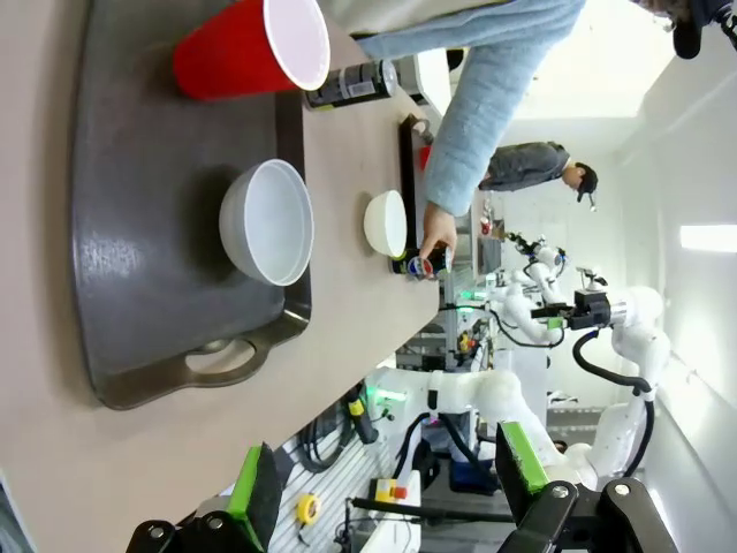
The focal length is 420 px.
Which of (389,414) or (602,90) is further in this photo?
(602,90)

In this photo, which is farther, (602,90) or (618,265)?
(618,265)

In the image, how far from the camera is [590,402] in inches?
157.09

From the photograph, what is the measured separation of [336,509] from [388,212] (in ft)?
2.310

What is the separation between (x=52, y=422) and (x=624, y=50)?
478.6cm

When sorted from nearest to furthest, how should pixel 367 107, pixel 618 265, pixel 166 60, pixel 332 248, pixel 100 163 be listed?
pixel 100 163 → pixel 166 60 → pixel 332 248 → pixel 367 107 → pixel 618 265

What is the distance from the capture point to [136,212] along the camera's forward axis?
269 mm

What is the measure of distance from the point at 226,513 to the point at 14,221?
0.212 m

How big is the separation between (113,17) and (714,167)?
3199 mm

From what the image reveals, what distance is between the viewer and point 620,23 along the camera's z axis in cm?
302.8

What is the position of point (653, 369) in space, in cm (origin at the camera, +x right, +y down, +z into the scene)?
(66.1, 20.0, 79.7)

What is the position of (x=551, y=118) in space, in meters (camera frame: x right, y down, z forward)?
(1.896, -1.708, 3.823)

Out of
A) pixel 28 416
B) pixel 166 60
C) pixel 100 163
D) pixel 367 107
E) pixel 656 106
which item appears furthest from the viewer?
pixel 656 106

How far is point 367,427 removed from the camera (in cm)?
97.3

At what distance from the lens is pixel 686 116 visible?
2346 mm

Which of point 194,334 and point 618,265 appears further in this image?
point 618,265

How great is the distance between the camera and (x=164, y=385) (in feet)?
0.880

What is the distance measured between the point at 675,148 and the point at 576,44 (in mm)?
1547

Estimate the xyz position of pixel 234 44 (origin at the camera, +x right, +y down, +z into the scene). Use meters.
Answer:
(-0.093, -0.166, 0.249)

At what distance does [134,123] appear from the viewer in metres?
0.259

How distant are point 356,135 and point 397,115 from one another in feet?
0.881

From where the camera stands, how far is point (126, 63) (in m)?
0.243

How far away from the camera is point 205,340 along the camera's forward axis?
1.123ft
